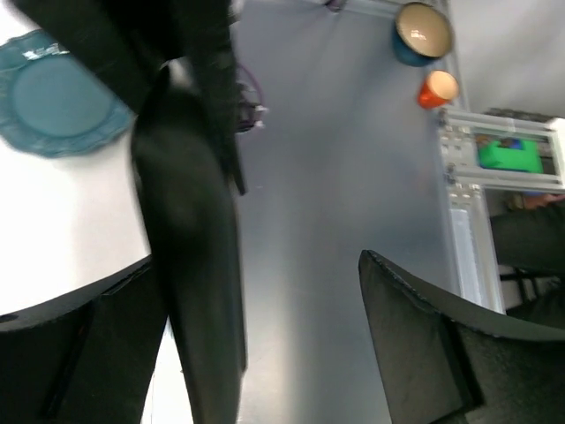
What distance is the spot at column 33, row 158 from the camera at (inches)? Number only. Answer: 18.8
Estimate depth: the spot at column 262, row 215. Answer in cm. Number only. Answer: 54.1
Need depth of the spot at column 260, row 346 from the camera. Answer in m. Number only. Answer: 0.493
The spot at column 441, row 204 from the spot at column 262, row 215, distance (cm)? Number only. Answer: 34.0
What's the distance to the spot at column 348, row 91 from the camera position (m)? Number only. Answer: 0.642
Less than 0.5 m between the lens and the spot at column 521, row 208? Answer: No.
